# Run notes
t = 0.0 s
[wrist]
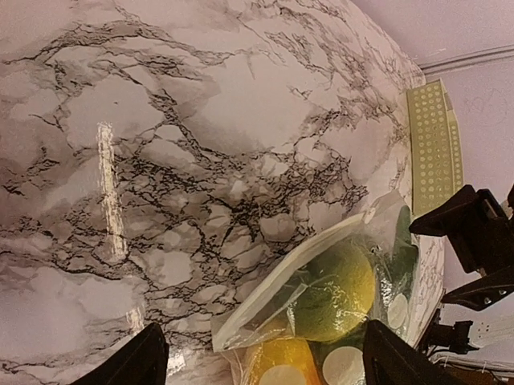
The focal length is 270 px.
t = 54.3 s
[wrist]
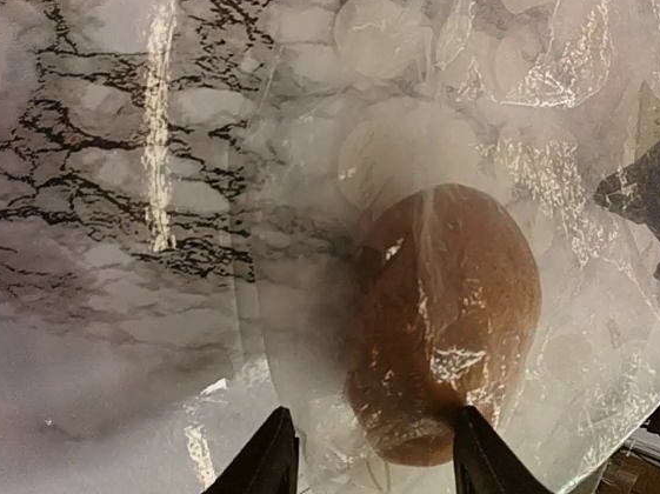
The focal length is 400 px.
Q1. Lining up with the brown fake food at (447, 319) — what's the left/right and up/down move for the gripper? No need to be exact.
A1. 1 inch right / 1 inch up

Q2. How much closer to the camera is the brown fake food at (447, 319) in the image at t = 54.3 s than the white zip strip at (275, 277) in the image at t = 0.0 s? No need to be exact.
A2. 2 inches

